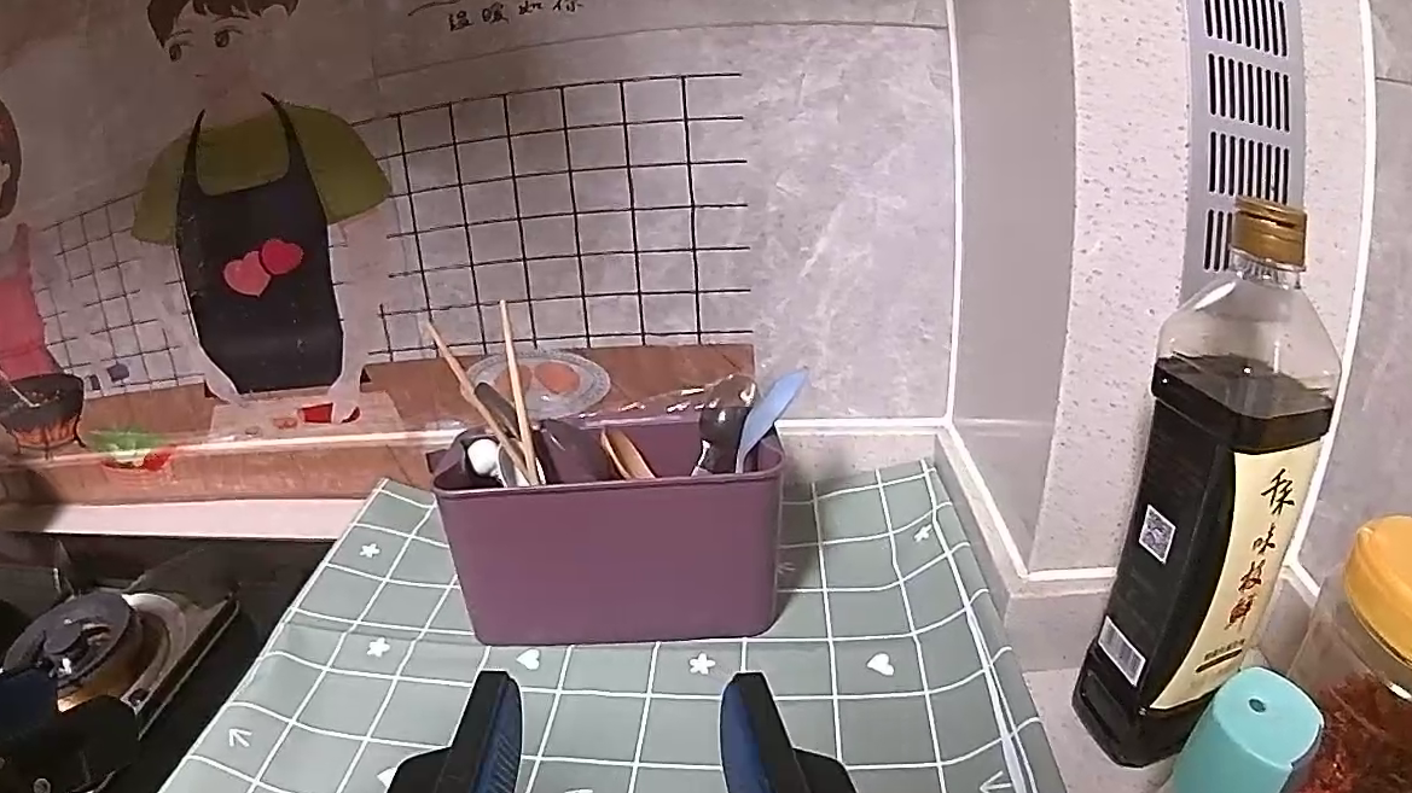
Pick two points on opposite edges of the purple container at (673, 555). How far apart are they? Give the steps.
Actual span ≈ 18.0 cm
Opposite edges: (445, 537), (780, 523)
Span in the image = √((780 - 445)² + (537 - 523)²) = 335 px
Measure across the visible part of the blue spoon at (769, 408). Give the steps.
Actual span ≈ 5.9 cm
Opposite edges: (736, 454), (797, 370)
Span in the image = √((797 - 736)² + (454 - 370)²) = 104 px
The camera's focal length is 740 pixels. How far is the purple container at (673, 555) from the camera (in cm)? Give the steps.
Depth = focal length × actual span / span in the image = 740 × 18.0 / 335 = 39.8 cm
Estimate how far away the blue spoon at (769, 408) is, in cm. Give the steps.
Depth = focal length × actual span / span in the image = 740 × 5.9 / 104 = 42.0 cm
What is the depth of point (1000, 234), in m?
0.369
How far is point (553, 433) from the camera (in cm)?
44.9
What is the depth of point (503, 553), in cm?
40.0
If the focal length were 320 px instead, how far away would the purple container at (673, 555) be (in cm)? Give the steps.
Depth = focal length × actual span / span in the image = 320 × 18.0 / 335 = 17.2 cm
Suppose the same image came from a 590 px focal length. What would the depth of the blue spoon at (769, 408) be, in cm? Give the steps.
Depth = focal length × actual span / span in the image = 590 × 5.9 / 104 = 33.5 cm
